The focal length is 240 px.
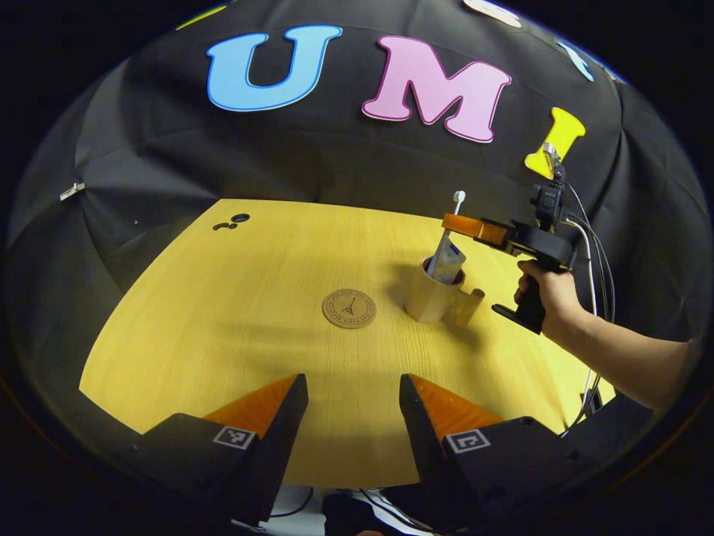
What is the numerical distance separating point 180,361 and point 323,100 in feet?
1.989

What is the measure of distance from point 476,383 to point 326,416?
0.712ft

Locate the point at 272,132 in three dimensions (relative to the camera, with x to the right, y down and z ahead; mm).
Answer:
(-199, -362, 452)

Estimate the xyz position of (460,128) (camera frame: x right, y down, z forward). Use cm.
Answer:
(24.4, -37.8, 43.6)

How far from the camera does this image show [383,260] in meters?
0.491

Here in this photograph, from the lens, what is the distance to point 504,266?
1.742 feet

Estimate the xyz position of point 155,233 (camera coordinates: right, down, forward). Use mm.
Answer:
(-586, -118, 503)

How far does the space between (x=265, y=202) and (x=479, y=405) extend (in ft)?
2.415

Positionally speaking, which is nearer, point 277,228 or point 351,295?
point 351,295

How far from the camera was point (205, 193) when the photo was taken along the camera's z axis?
1.856ft

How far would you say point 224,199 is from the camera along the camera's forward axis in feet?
2.031

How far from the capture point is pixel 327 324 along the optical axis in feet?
1.121

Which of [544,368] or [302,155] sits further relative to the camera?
[302,155]

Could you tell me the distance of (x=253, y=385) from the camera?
9.53 inches

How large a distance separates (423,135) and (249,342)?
0.589 m

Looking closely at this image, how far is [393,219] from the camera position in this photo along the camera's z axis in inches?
25.81

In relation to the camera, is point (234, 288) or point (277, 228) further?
point (277, 228)

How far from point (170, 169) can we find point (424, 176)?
0.690m

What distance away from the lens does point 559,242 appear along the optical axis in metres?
0.170

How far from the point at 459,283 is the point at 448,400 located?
24.1 cm

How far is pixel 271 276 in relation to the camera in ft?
1.333
